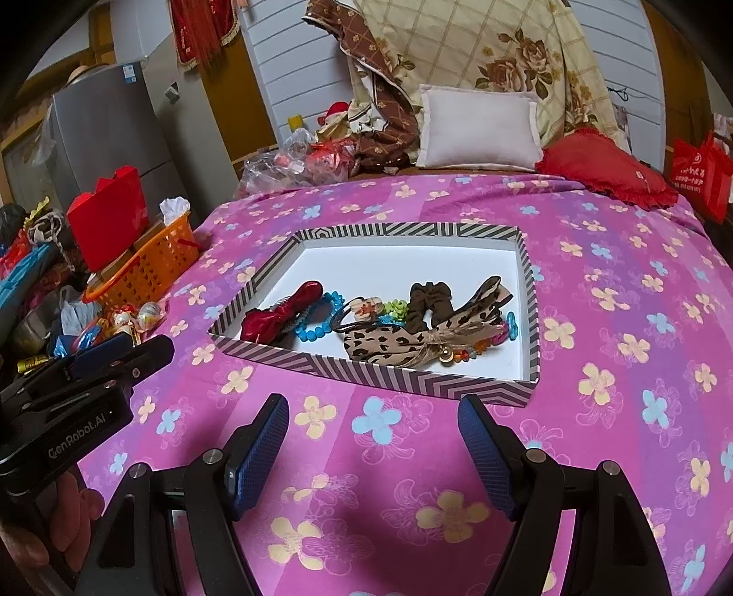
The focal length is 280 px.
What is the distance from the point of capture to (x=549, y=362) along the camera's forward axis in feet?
0.683

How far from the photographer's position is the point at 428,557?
131mm

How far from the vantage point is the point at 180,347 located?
1.128ft

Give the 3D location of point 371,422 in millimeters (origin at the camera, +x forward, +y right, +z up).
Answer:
(213, 2, -75)

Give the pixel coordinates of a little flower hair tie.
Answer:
(367, 306)

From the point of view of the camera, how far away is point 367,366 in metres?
0.208

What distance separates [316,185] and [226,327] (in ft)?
2.242

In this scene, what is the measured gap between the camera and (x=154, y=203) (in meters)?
0.963

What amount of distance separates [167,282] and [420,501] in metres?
0.638

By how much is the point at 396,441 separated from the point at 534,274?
0.811 feet

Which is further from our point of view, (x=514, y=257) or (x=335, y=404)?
(x=514, y=257)

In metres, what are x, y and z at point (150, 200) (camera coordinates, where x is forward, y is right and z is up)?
(0.941, -1.032, 0.596)

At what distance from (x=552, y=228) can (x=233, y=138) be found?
4.807 ft

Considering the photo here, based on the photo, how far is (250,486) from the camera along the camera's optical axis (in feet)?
0.234

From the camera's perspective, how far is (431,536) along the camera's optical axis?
14.1cm

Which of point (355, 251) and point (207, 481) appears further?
point (355, 251)

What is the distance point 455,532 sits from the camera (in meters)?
0.140

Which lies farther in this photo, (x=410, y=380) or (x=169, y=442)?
(x=169, y=442)
